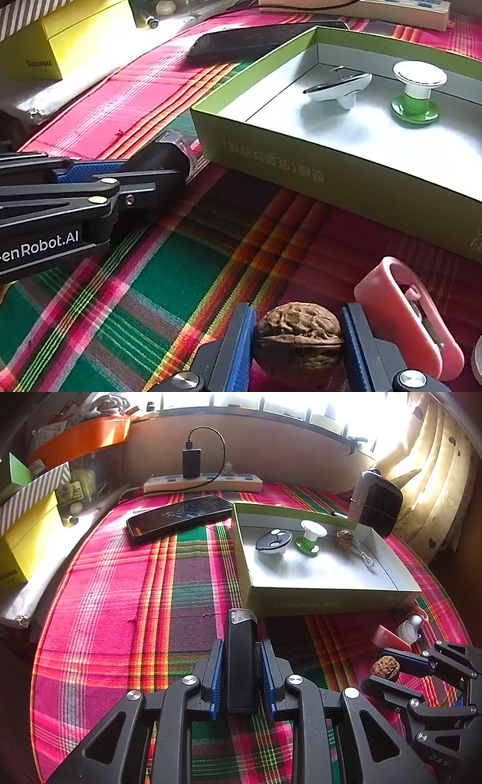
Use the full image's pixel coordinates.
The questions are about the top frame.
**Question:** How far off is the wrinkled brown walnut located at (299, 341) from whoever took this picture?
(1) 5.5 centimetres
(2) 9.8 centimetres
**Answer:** 2

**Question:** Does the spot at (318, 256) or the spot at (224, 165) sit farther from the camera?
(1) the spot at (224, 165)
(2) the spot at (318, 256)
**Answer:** 1

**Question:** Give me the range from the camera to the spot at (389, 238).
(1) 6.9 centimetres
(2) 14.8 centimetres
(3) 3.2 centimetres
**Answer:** 2

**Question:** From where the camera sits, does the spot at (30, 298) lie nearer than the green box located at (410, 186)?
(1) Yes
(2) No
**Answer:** 2

